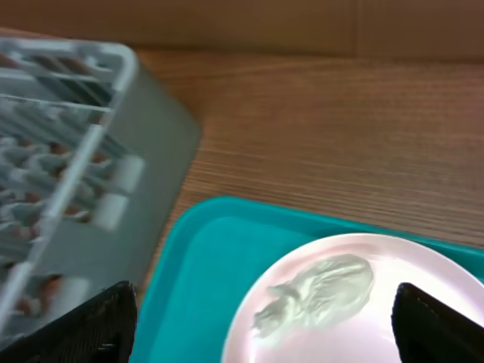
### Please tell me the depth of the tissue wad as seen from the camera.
Measured from the camera, the tissue wad is 21.4 cm away.

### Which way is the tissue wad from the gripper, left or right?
With respect to the fingers, the tissue wad is located on the right.

